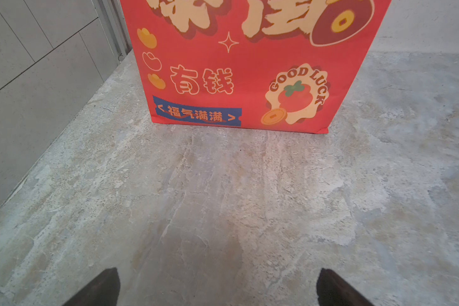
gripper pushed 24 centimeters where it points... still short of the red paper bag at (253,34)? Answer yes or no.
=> No
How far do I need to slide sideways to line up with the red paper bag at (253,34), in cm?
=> 3.1 to the right
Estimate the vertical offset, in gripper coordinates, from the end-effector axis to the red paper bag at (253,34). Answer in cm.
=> 9.5 up
